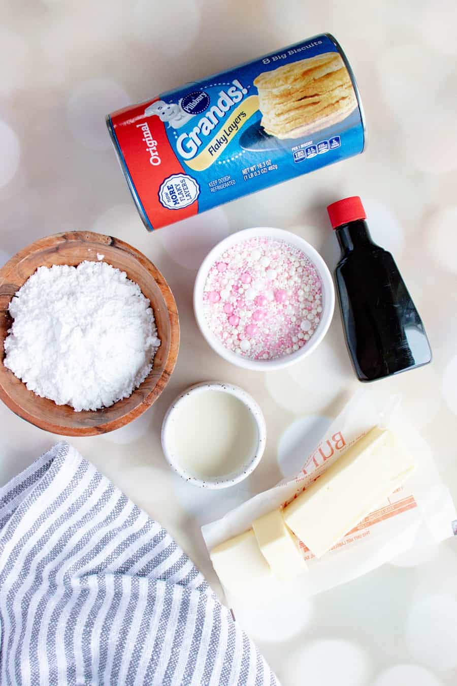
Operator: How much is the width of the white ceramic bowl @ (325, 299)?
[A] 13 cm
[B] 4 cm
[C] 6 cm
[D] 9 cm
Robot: D
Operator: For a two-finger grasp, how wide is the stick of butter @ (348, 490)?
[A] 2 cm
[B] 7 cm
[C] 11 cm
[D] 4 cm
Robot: D
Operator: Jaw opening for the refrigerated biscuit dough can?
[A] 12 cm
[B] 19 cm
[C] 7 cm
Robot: C
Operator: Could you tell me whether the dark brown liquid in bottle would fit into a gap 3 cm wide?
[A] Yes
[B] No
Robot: B
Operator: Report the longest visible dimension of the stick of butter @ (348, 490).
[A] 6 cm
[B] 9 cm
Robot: B
